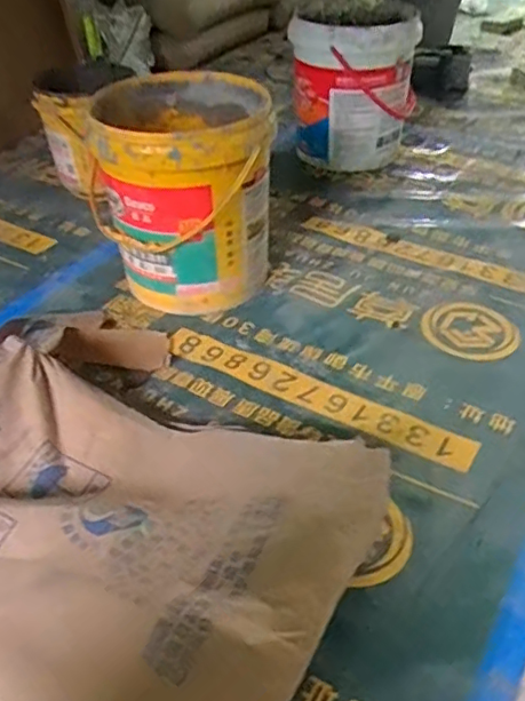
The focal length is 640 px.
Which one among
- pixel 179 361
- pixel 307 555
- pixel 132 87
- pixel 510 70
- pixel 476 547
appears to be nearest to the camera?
pixel 307 555

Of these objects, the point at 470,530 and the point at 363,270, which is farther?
the point at 363,270

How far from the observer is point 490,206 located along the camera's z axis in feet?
4.95

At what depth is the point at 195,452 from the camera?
2.883ft

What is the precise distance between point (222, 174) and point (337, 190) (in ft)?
2.05

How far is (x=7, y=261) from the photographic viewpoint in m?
1.35

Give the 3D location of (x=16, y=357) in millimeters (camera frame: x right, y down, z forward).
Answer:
(-356, 10, 935)

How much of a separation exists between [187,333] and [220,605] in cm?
62.1

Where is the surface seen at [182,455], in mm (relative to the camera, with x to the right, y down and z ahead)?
(-110, 145, 881)

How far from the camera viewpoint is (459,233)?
140.6 centimetres

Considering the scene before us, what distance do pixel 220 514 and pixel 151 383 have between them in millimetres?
371

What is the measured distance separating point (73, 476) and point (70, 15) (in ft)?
5.36

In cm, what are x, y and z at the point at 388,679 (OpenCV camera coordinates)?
(13.6, 35.6, 67.8)

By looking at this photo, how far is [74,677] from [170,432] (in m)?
0.37

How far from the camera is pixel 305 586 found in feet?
1.98

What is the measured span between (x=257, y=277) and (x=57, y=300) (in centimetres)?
38.1

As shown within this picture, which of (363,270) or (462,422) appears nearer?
(462,422)

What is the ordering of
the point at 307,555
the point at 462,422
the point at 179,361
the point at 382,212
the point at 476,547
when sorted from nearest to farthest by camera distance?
the point at 307,555, the point at 476,547, the point at 462,422, the point at 179,361, the point at 382,212

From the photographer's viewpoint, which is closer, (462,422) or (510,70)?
(462,422)

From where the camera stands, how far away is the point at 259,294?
1219 millimetres

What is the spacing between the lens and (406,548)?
0.80m

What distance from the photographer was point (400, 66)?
1.56 meters

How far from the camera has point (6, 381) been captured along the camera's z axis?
910 millimetres
